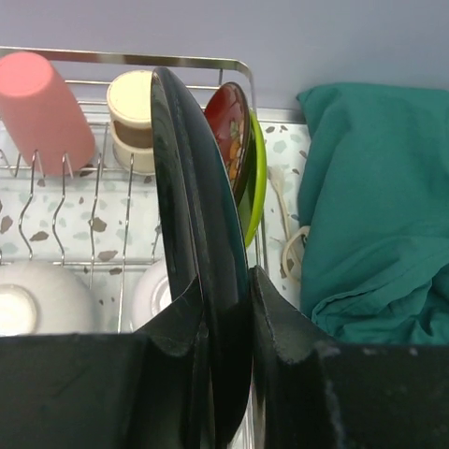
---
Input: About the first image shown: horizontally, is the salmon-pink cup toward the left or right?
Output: left
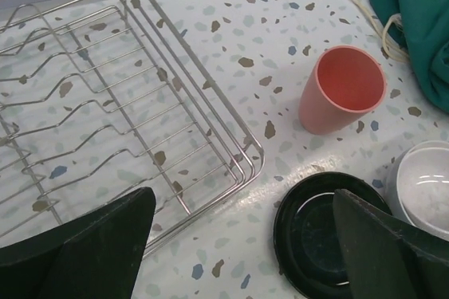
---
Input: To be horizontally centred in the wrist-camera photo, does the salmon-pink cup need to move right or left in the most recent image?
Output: left
